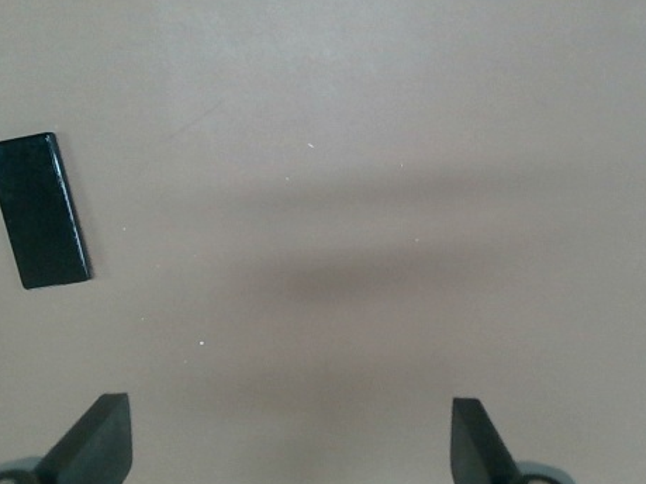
Taking depth into account, the surface at x=414, y=208 and the surface at x=556, y=114 are 17.0 cm apart.
Measured in 3D, the distance from the surface at x=265, y=331 to the surface at x=569, y=173 is 35.9 cm.
The surface at x=414, y=208 lies at roughly 56.1 cm from the camera.
The distance from the camera to the surface at x=556, y=114 is 53.4 cm.
The camera sees the surface at x=79, y=83 at a depth of 53.7 cm.
The surface at x=0, y=405 sits 62.7 cm from the camera.
